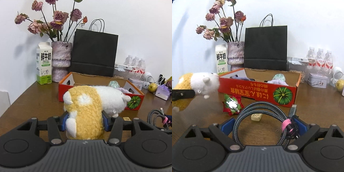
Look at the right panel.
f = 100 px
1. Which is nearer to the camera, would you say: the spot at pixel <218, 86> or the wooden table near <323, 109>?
the spot at pixel <218, 86>
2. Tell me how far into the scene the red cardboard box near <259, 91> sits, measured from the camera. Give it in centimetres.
31.9 cm
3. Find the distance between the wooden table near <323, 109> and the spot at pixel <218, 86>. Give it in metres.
0.318 m
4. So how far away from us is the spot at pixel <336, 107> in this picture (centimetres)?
27.1 cm
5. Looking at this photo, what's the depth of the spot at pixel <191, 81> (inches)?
7.0 in
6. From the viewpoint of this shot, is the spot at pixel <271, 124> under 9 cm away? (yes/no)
no
